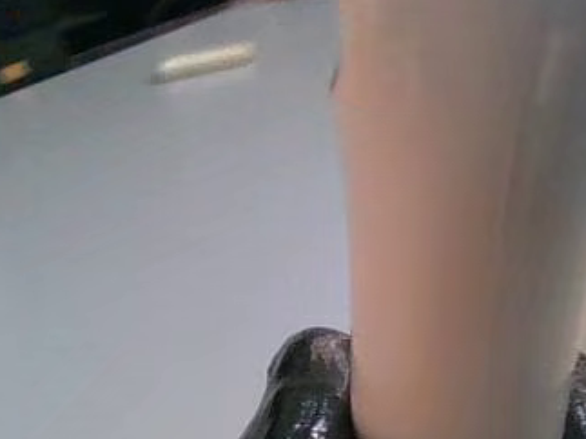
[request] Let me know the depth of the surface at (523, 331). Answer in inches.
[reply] The camera sees the surface at (523, 331) at a depth of 2.1 in.
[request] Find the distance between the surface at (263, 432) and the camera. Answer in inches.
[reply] In camera coordinates, the surface at (263, 432) has a depth of 2.6 in.
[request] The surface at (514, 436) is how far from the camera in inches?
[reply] The distance between the lens and the surface at (514, 436) is 2.2 in.
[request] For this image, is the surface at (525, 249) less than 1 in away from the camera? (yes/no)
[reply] no
